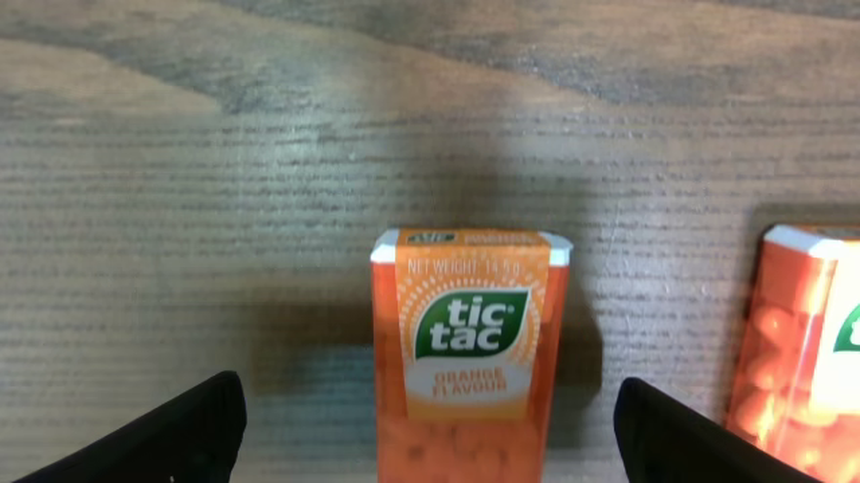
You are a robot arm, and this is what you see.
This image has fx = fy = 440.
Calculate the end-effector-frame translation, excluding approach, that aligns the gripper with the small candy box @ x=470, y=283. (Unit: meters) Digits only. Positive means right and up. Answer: (+0.009, +0.030)
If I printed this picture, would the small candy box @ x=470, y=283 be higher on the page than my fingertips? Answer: yes
